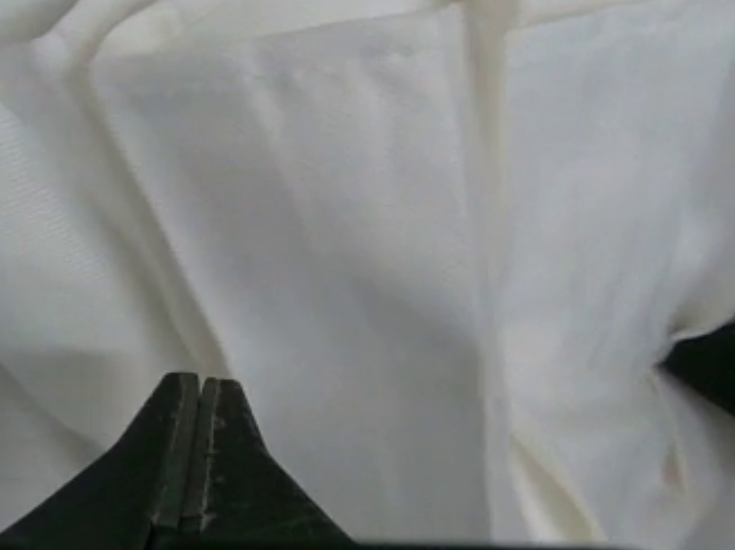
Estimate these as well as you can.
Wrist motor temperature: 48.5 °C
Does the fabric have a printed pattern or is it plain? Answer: The fabric is plain, with no printed pattern on it.
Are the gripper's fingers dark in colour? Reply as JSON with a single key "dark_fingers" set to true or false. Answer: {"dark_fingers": true}
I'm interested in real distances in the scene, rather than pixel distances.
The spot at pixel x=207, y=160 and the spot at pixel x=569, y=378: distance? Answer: about 5.2 in
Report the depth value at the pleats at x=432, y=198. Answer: about 7.8 in
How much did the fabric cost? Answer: I can't tell the fabric's price from a photo.
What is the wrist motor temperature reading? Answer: The wrist motor temperature is 48.5 °C.
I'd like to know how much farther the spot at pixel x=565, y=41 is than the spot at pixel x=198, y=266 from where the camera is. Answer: about 1.5 in
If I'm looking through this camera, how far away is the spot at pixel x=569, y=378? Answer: about 10.3 in
